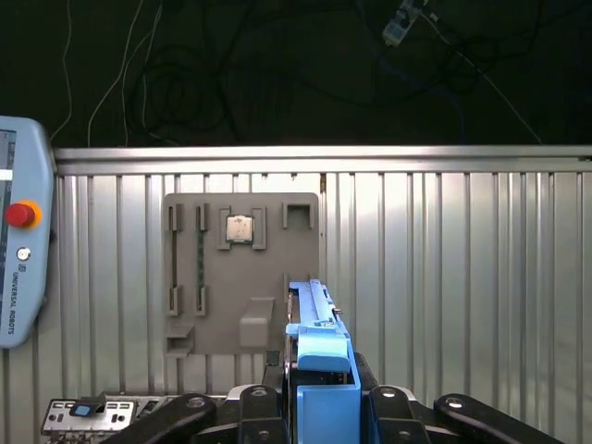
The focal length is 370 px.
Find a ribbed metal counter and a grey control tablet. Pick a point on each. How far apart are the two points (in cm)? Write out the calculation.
Ribbed metal counter: at (462, 278), depth ≈ 50.8 cm
Grey control tablet: at (18, 268), depth ≈ 46.2 cm
Offset in the image plane ≈ 58.7 cm
Depth offset = 50.8 - 46.2 = 4.6 cm
Straight-line distance = √(offset in the image plane² + depth offset²) = √(58.7² + 4.6²) = 58.9 cm
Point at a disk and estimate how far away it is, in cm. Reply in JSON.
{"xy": [314, 319], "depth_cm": 16.0}
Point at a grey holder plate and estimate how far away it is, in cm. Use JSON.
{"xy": [242, 278], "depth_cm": 49.3}
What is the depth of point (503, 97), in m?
1.35
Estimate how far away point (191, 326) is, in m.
0.48
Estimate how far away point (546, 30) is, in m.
1.35
